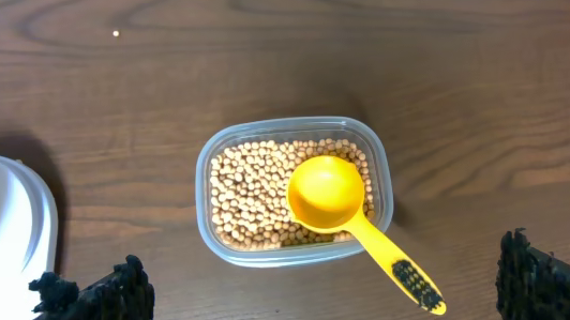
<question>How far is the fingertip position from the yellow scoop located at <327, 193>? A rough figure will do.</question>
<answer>Distance is 8 in.</answer>
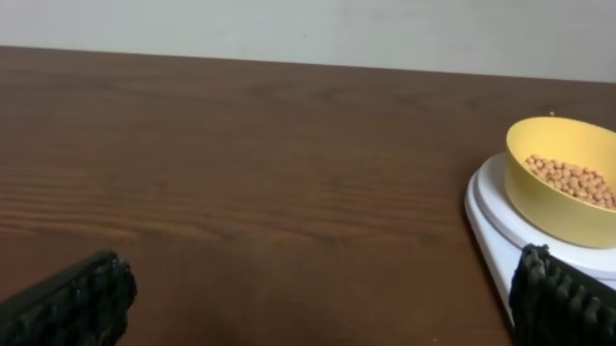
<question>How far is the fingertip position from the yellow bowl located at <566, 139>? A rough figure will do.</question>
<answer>Distance is 13 in.</answer>
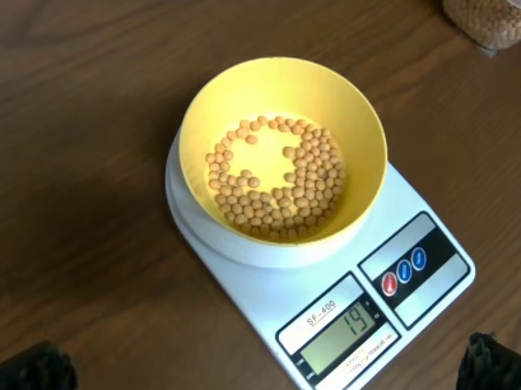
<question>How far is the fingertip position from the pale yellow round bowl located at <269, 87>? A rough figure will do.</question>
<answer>Distance is 8 in.</answer>
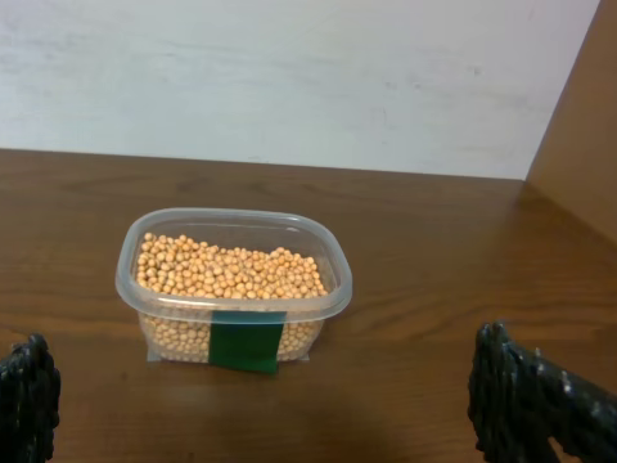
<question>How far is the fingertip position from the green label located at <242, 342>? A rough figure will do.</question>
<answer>Distance is 7 in.</answer>
